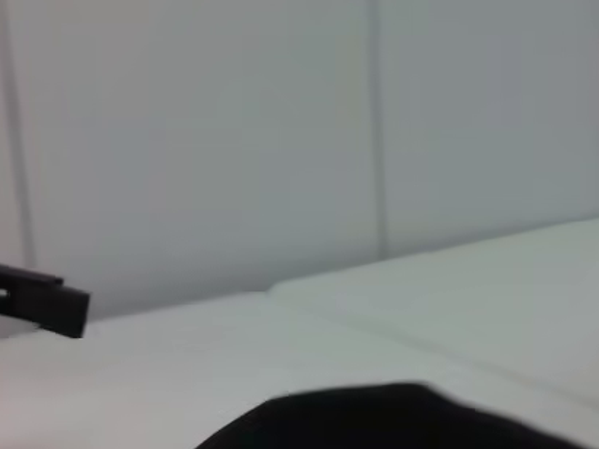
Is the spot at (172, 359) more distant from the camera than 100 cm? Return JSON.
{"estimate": false}

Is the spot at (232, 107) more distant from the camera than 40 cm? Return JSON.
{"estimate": true}

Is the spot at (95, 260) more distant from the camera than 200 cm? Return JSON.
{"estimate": false}

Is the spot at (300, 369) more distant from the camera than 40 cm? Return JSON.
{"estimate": true}

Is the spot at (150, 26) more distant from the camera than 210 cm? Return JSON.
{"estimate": false}

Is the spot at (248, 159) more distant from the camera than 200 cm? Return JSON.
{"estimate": false}

